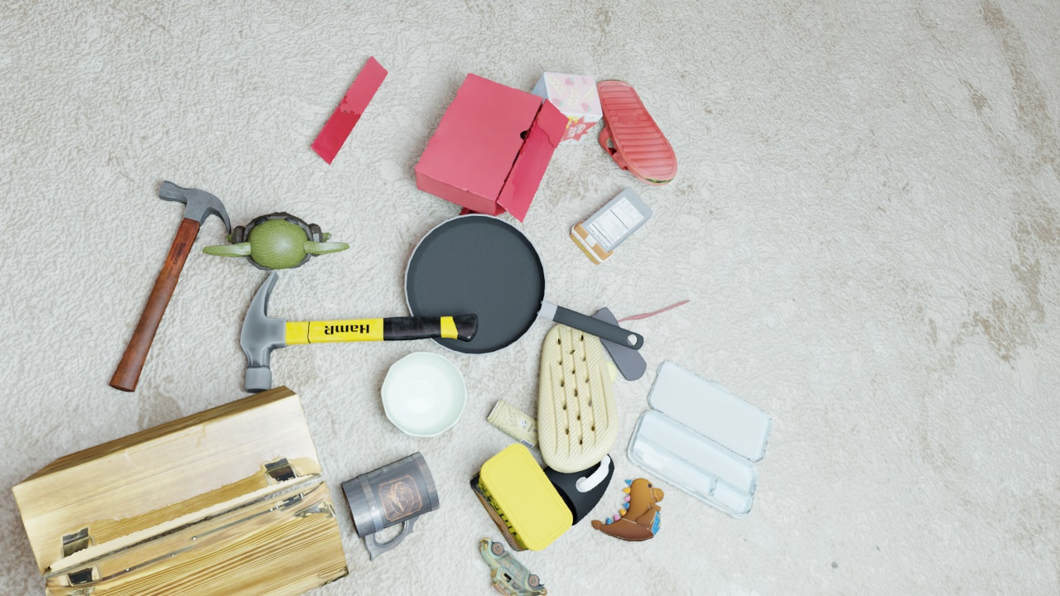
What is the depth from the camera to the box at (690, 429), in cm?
116.4
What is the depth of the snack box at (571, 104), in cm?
126.6
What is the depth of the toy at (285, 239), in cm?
104.3
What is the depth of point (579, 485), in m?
1.004
